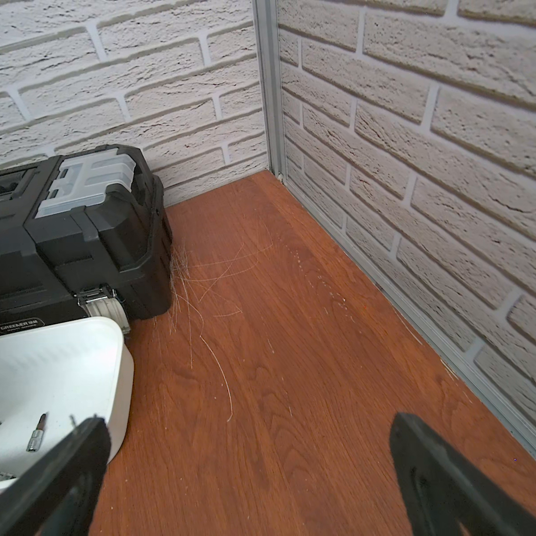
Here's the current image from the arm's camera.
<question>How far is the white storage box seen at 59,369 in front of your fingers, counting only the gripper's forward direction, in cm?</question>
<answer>23.6</answer>
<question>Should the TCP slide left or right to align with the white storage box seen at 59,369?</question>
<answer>left</answer>
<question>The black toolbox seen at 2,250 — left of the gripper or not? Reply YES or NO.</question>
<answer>YES.</answer>
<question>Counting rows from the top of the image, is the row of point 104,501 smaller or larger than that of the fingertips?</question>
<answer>Larger.</answer>
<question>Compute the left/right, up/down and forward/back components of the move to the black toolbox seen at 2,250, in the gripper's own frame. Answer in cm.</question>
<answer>left by 27.4 / down by 4.6 / forward by 23.4</answer>
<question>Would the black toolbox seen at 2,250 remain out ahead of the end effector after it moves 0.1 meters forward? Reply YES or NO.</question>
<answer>YES.</answer>
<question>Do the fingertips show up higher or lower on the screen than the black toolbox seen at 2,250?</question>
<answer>Lower.</answer>
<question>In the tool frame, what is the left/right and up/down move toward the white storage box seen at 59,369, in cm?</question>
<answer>left by 26.1 / down by 21.0</answer>
